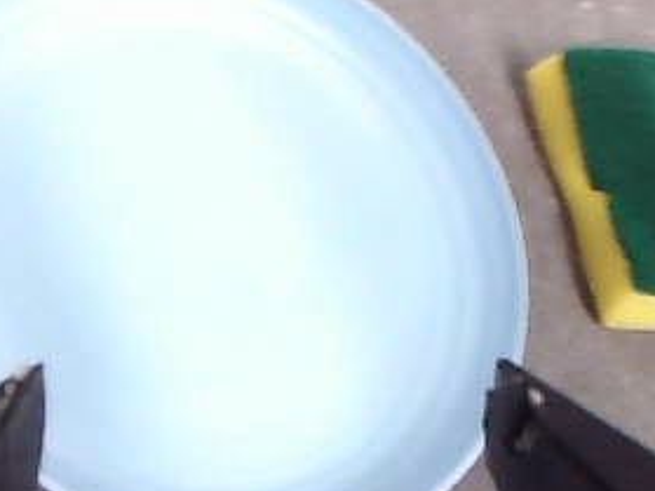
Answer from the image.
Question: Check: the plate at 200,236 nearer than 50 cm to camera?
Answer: yes

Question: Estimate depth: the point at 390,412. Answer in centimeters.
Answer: 33.8 cm

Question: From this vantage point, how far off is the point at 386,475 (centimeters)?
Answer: 32.4 cm

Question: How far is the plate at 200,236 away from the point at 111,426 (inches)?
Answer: 2.7 in

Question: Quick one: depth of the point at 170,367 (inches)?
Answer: 12.3 in

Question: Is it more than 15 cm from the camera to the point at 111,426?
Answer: yes

